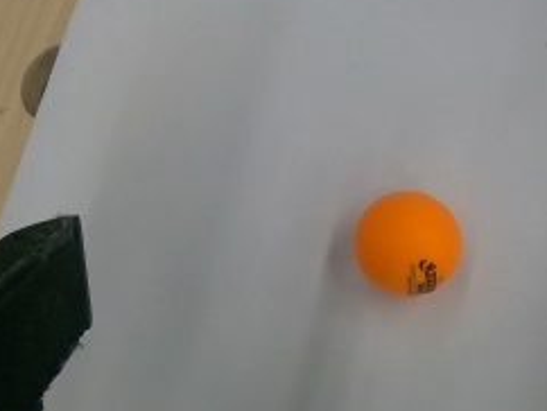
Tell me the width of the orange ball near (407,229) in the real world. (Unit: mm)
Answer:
37 mm.
